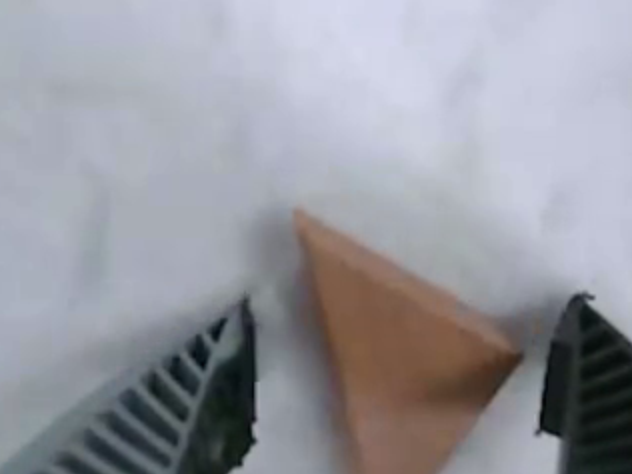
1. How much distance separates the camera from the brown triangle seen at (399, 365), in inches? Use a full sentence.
In this image, the depth of the brown triangle seen at (399, 365) is roughly 4.4 inches.
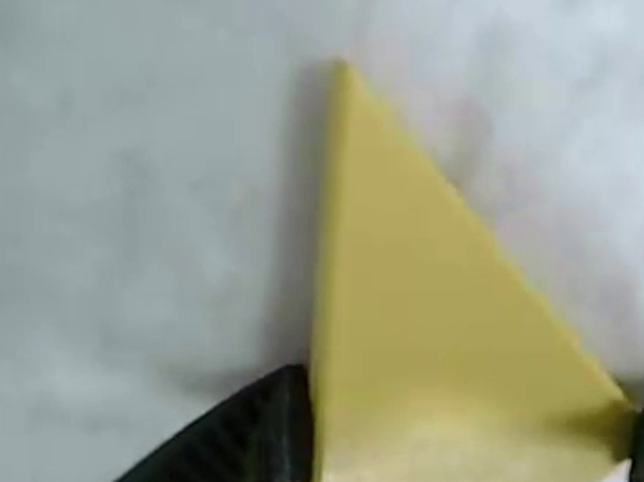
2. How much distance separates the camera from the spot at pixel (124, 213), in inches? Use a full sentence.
In this image, the depth of the spot at pixel (124, 213) is roughly 4.4 inches.
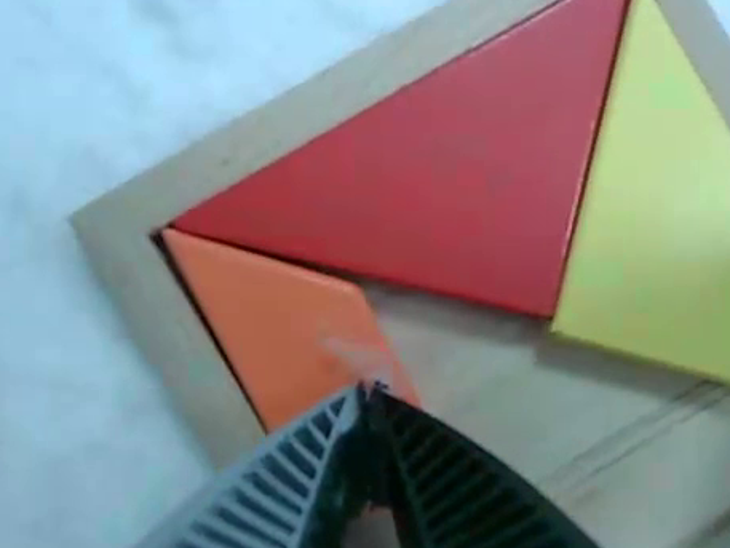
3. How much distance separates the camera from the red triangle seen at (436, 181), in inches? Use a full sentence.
In this image, the depth of the red triangle seen at (436, 181) is roughly 5.2 inches.
